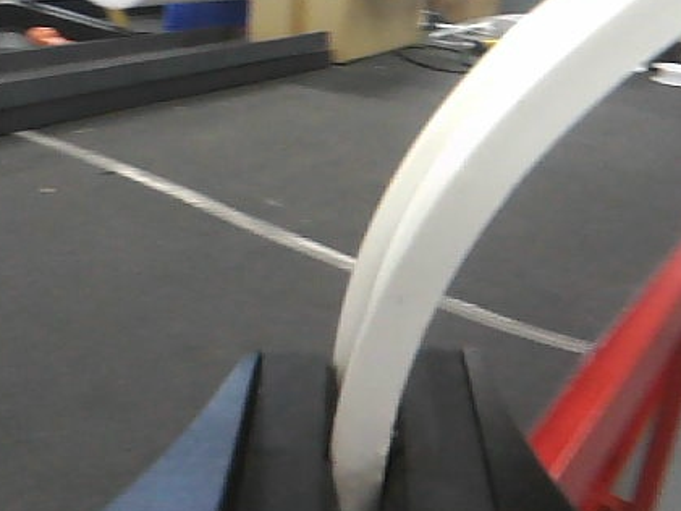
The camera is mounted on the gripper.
the white curved PVC pipe located at (494,131) distance to camera: 9 cm
camera range to point (520,498): 9 cm
point (617,278) depth value: 91 cm
point (489,345) or point (429,165) in front: point (429,165)
nearest pick (point (280,215), point (437,451)): point (437,451)
depth of point (419,10): 196 cm
